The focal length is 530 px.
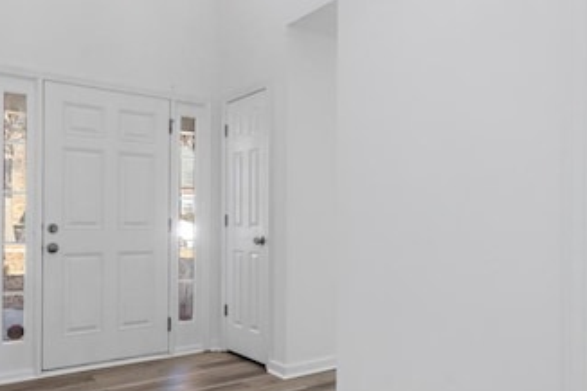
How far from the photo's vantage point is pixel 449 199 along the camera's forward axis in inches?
59.9

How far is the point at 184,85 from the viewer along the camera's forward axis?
4.34 metres

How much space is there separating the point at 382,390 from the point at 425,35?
1.14 m

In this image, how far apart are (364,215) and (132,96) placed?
2.84 m

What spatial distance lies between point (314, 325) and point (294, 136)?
134 centimetres

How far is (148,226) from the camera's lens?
13.5 feet

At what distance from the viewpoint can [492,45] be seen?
4.66 ft

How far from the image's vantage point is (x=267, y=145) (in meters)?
3.85

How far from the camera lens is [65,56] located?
387 centimetres

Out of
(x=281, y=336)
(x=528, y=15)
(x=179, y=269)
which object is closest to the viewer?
(x=528, y=15)

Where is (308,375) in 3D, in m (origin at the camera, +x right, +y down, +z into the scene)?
(0.11, 1.25, 3.60)

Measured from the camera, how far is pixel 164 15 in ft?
14.1

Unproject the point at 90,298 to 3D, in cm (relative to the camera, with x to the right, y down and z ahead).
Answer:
(-146, 75, 385)

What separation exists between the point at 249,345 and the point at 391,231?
258 cm

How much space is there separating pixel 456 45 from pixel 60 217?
3131 mm

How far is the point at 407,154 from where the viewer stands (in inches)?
65.8

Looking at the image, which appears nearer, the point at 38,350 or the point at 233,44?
the point at 38,350

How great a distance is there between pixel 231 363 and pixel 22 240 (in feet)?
5.57

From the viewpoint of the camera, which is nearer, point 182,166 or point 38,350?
point 38,350

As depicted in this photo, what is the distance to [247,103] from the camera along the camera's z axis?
4.11 meters

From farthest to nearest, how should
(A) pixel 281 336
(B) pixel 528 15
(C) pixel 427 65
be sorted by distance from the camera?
(A) pixel 281 336, (C) pixel 427 65, (B) pixel 528 15

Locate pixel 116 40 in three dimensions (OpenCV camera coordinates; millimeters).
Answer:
(-1312, -1143, 4077)

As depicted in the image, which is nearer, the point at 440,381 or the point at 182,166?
the point at 440,381
